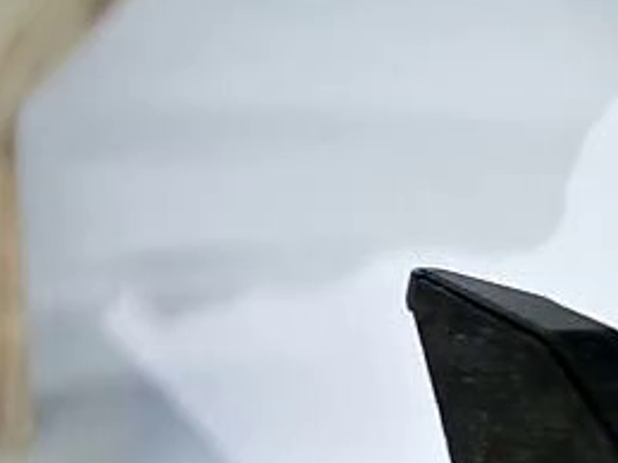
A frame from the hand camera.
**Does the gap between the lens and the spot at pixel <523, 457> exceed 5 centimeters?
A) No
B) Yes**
B)

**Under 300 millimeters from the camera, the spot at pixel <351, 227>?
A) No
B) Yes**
B)

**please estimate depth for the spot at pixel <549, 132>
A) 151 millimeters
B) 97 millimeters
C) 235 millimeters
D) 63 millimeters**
C)

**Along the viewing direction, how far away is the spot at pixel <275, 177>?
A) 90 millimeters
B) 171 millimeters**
B)

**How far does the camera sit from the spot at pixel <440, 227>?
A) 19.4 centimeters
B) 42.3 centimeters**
A)

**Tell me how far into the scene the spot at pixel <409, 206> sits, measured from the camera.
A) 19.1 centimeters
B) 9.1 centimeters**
A)

